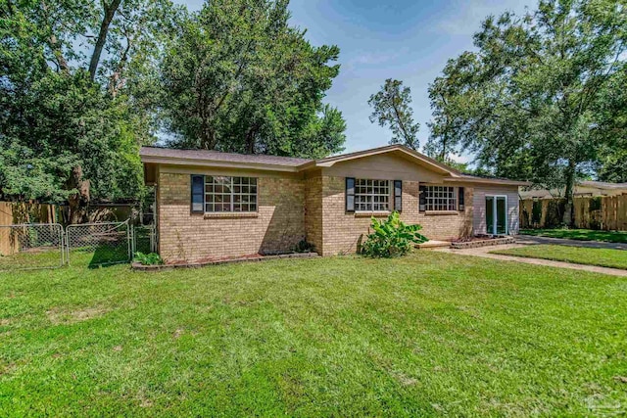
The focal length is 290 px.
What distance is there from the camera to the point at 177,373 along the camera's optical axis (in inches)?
109

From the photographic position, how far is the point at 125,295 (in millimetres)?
5234

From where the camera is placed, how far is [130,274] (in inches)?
267

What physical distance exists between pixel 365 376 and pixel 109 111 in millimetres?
14843

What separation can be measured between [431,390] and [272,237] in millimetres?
7296

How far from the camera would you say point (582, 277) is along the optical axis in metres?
6.02

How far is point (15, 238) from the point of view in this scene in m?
10.4

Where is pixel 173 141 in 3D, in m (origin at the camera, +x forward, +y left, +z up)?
(23.47, 11.15, 5.40)

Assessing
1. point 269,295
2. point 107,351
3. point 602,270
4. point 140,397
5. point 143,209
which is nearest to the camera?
point 140,397

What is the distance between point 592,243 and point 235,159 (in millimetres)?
13473

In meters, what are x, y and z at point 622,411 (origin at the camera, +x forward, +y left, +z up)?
(2.18, -2.29, -1.50)

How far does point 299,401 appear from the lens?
236 centimetres

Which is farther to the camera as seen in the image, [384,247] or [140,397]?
[384,247]

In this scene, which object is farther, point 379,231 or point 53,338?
point 379,231

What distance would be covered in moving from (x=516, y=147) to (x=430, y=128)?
9.36m

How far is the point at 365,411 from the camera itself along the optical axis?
7.41ft

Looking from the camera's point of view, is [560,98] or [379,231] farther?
[560,98]

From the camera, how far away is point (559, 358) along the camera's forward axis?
293 cm

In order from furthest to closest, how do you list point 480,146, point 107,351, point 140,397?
point 480,146 > point 107,351 > point 140,397

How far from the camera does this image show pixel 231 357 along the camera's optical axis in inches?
119

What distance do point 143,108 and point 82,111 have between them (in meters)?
7.07

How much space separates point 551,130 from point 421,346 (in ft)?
56.2

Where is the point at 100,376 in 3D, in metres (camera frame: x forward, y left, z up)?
(2.76, 2.00, -1.57)
